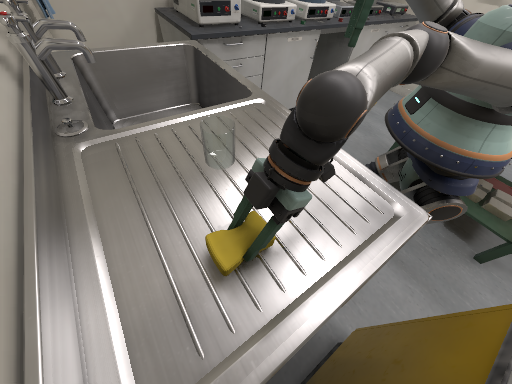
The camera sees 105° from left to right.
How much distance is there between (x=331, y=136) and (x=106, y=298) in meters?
0.354

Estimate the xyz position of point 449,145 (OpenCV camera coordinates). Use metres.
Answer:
(0.536, -0.129, 0.543)

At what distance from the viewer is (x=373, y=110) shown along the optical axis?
2.596 meters

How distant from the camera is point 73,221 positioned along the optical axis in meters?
0.334

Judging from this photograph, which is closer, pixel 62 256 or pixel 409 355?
pixel 62 256

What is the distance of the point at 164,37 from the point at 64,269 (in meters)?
2.001

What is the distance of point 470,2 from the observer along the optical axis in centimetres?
213.3

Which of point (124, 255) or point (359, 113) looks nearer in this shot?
point (359, 113)

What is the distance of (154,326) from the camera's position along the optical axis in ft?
0.854

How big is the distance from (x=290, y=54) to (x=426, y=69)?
172.8cm

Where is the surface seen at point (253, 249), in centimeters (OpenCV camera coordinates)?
(-0.4, 8.6, 29.3)

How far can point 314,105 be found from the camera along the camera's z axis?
0.587 ft

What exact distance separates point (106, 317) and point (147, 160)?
30.4cm

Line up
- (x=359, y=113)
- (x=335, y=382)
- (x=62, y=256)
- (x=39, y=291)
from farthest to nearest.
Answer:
(x=335, y=382) → (x=62, y=256) → (x=39, y=291) → (x=359, y=113)

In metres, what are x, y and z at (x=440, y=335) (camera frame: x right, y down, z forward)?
(0.460, 0.358, 0.490)

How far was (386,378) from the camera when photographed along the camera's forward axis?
49.6cm

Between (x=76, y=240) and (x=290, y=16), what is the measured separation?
2011 millimetres

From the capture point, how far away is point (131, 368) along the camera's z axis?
0.766 ft

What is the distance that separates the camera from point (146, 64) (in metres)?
0.902

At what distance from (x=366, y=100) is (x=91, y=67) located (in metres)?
1.084

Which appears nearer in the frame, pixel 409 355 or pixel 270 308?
pixel 270 308

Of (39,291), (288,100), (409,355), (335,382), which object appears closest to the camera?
(39,291)

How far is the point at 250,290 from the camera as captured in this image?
0.295 meters
